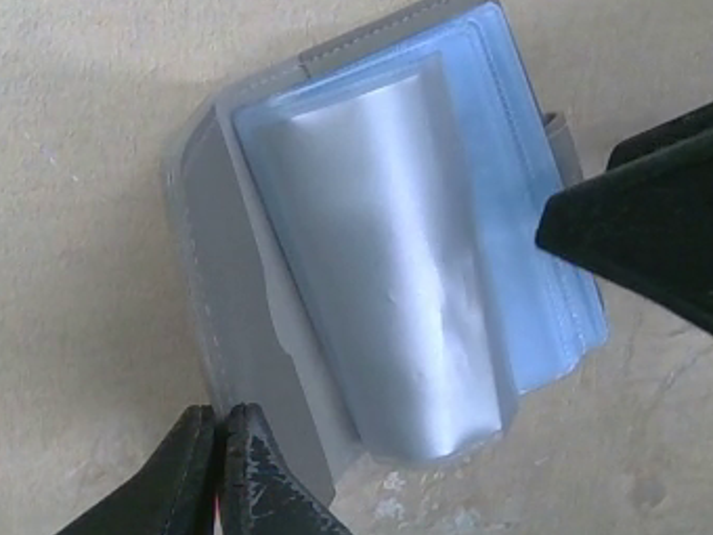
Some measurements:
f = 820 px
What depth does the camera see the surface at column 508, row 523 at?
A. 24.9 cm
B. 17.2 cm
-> A
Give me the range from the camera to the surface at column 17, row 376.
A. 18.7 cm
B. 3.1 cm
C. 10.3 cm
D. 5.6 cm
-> A
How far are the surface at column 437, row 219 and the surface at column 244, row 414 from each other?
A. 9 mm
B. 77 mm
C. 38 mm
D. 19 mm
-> B
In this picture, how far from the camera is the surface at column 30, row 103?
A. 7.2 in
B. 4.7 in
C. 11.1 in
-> A
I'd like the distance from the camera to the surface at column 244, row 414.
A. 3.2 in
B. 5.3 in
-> B
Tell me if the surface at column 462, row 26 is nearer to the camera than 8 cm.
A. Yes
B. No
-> B
